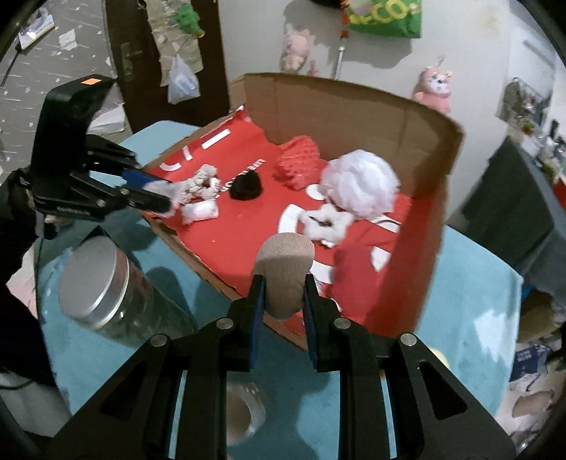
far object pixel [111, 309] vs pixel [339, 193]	Pixel [339, 193]
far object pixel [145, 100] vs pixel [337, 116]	Pixel [145, 100]
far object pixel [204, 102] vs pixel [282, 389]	Pixel [204, 102]
